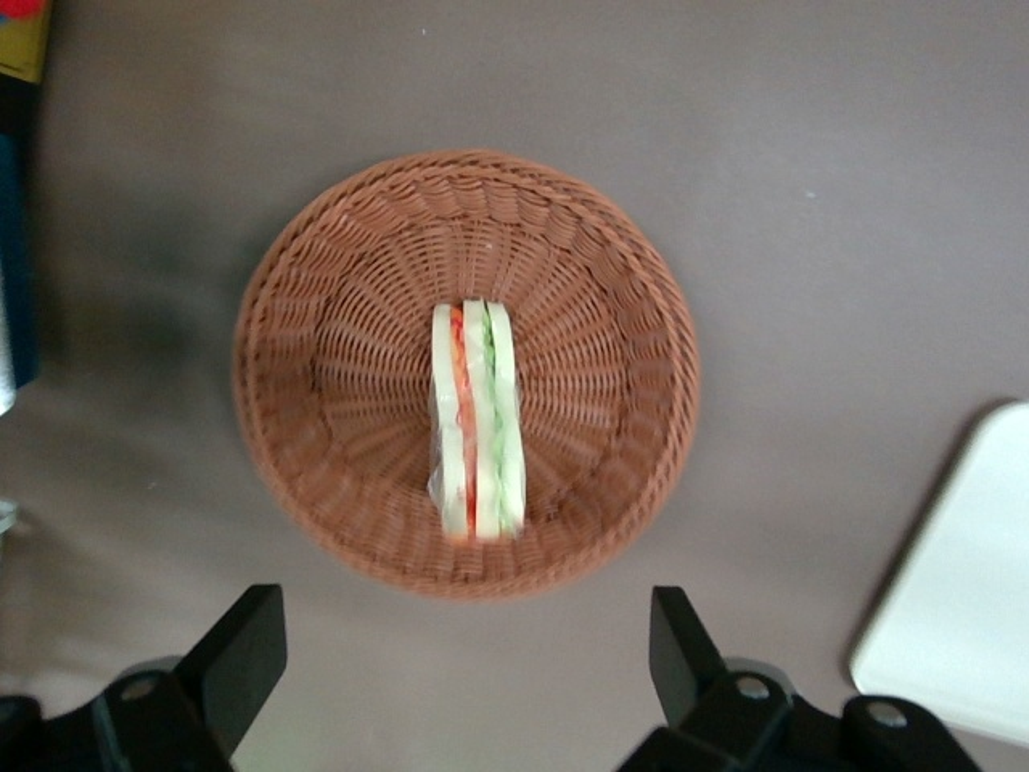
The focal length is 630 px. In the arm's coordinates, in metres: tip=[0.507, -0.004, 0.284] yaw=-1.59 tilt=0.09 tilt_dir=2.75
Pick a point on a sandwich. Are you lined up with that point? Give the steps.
Sandwich: at (478, 423)
Going straight down, the gripper lands at: (508, 389)
Gap right in the picture ≈ -0.018 m
Gap up in the picture ≈ -0.016 m
Picture right, in the arm's axes = (cos(yaw), sin(yaw)) = (cos(-1.59), sin(-1.59)) = (-0.019, -1.000)
Picture up, in the arm's axes = (-sin(yaw), cos(yaw)) = (1.000, -0.019)
Move = gap right · picture right + gap up · picture up = -0.018 · (-0.019, -1.000) + (-0.016) · (1.000, -0.019) = (-0.016, 0.018) m
Target = tip + move = (0.507, -0.004) + (-0.016, 0.018) = (0.491, 0.014) m
Length of the move = √((-0.016)² + 0.018²) = 0.024 m
Lined up (within 0.02 m)? 0.024 ≥ 0.02, so no
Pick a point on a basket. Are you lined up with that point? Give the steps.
Basket: at (322, 370)
Going straight down, the gripper lands at: (508, 389)
Gap right in the picture ≈ -0.134 m
Gap up in the picture ≈ -0.001 m
Picture right, in the arm's axes = (cos(yaw), sin(yaw)) = (cos(-1.59), sin(-1.59)) = (-0.019, -1.000)
Picture up, in the arm's axes = (-sin(yaw), cos(yaw)) = (1.000, -0.019)
Move = gap right · picture right + gap up · picture up = -0.134 · (-0.019, -1.000) + (-0.001) · (1.000, -0.019) = (0.002, 0.134) m
Target = tip + move = (0.507, -0.004) + (0.002, 0.134) = (0.509, 0.130) m
Length of the move = √(0.002² + 0.134²) = 0.134 m
Lined up (within 0.02 m)? 0.134 ≥ 0.02, so no
